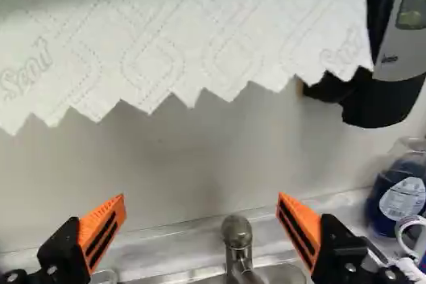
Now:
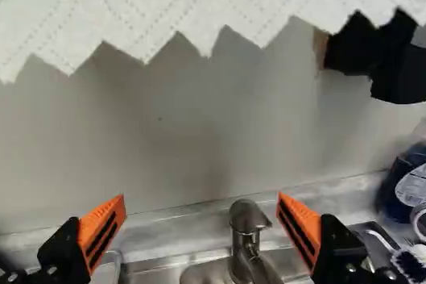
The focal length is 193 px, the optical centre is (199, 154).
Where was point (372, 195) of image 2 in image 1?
[359, 210]
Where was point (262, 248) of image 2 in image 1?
[255, 265]
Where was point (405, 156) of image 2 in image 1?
[385, 173]
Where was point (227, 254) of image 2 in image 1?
[222, 271]
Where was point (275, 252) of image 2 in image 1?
[267, 268]
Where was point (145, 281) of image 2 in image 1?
out of view
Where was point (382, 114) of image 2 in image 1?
[360, 135]
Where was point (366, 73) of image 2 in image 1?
[338, 101]
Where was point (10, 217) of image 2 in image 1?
[10, 235]
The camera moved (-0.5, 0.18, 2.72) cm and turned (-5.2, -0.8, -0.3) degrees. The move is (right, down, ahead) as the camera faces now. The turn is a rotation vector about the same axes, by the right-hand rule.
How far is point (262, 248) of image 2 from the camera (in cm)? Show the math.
Same point in image 1: (255, 265)
Lens distortion: small
Without the rotation = (255, 265) rotated by (5.2, 0.8, 0.3) degrees = (255, 243)
Parallax in x = 255 − 262 = -7 px, too small to triangulate
Estimated depth ≈ 41.0 cm
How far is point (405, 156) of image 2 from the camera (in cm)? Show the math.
Same point in image 1: (385, 173)
Lens distortion: too large to triangulate
Estimated depth ≈ 34.7 cm
